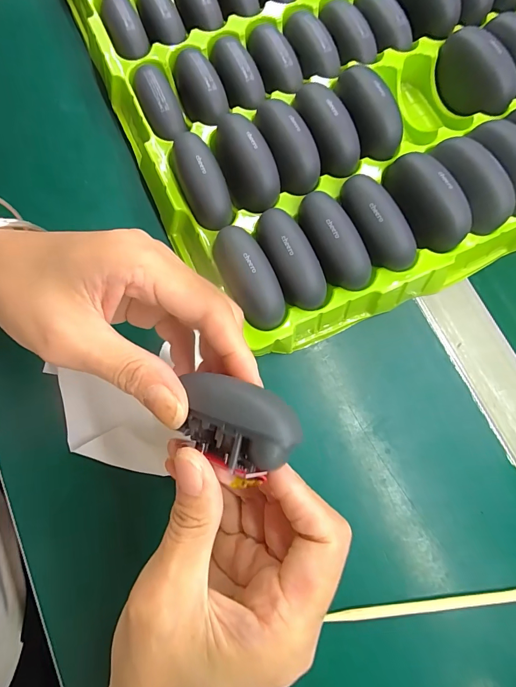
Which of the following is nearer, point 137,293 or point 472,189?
point 137,293

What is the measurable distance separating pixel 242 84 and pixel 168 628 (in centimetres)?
31.4

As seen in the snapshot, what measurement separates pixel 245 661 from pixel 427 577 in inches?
5.86

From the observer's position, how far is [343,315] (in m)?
0.241

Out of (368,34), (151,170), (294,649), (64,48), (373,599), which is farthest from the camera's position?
(64,48)

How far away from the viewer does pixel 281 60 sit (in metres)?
0.253

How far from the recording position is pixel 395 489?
0.232 meters

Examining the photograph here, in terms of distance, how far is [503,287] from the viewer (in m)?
0.268

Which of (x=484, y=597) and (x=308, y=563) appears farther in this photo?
(x=484, y=597)

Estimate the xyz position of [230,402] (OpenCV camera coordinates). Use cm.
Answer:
(-1.1, 2.3, 13.6)

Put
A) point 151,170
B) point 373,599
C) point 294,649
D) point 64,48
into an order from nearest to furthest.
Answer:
point 294,649, point 373,599, point 151,170, point 64,48

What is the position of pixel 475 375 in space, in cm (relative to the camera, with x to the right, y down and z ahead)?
(14.2, 2.2, 24.8)

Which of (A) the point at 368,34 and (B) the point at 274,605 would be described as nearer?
(B) the point at 274,605

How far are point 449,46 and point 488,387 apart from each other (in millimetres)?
243

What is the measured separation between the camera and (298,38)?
265 millimetres

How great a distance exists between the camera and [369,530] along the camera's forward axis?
8.90 inches

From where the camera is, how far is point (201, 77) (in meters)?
0.244

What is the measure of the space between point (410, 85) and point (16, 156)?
0.319 m

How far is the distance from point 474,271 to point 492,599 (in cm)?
20.4

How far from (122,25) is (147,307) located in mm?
226

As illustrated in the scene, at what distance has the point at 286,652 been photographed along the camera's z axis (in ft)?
0.393

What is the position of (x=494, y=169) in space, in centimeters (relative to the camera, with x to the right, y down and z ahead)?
(13.9, -10.4, 22.4)

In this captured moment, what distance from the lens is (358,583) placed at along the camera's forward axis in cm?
21.8
